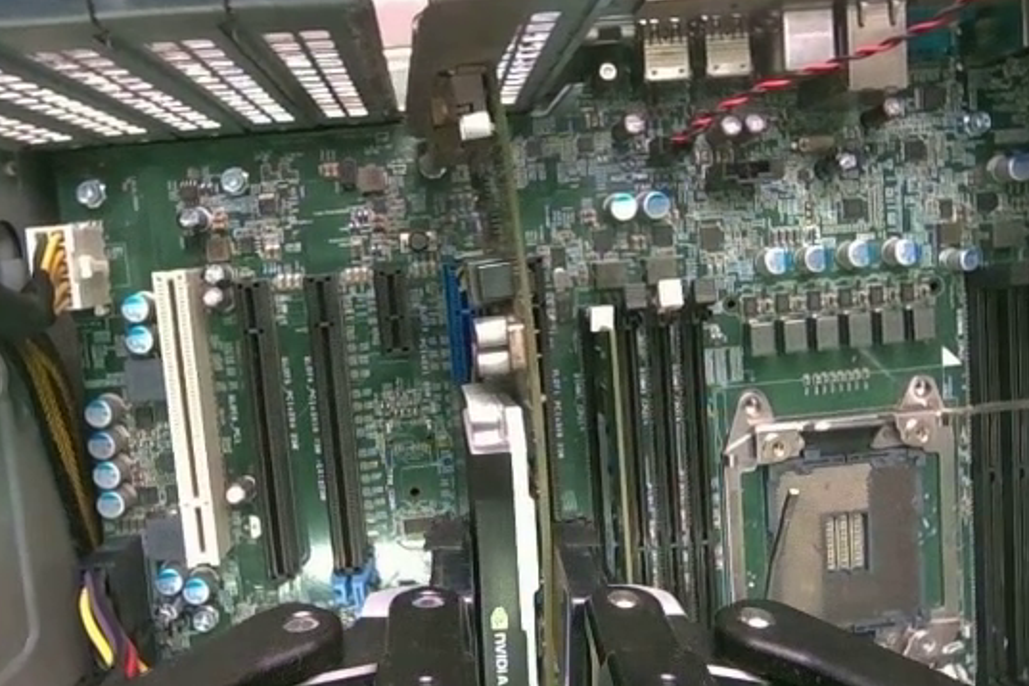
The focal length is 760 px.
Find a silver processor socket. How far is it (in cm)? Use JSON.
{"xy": [851, 514], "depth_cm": 24.1}
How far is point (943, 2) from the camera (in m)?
0.211
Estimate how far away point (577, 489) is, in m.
0.236
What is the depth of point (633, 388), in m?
0.232
